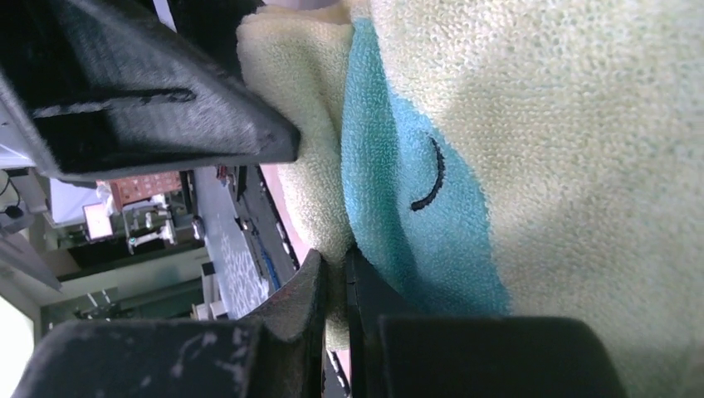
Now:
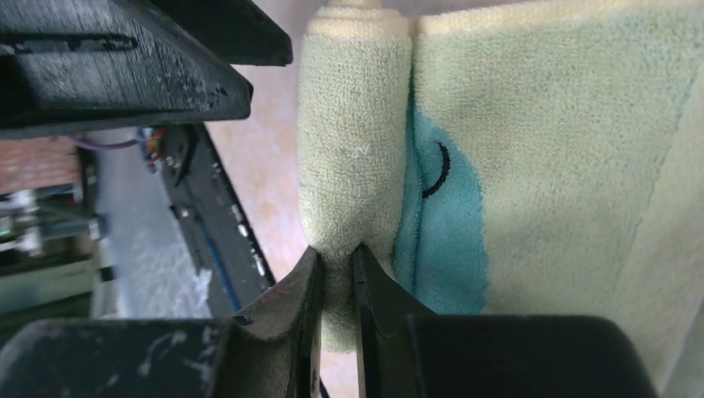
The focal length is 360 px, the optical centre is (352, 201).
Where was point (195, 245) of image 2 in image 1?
[255, 256]
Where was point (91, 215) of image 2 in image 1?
[195, 217]
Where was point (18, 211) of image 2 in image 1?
[158, 207]
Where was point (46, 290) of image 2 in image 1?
[182, 272]
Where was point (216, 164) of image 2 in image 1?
[262, 183]
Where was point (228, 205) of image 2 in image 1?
[274, 222]
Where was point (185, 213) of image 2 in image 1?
[245, 226]
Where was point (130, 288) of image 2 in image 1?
[225, 282]
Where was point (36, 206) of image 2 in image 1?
[166, 204]
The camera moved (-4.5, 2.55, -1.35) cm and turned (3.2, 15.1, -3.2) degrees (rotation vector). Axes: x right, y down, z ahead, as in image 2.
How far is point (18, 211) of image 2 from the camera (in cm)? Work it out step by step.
In image 1: (158, 207)
Lens distortion: small
Without the rotation = (158, 207) rotated by (-3.2, -15.1, 3.2) degrees = (10, 214)
Disparity in x = 10 - 18 = -8 px, too small to triangulate
Estimated depth: about 262.1 cm
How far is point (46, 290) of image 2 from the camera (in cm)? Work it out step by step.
In image 1: (182, 272)
Lens distortion: small
Without the rotation = (182, 272) rotated by (-3.2, -15.1, 3.2) degrees = (37, 294)
Disparity in x = 37 - 46 = -9 px, too small to triangulate
Estimated depth: about 379.8 cm
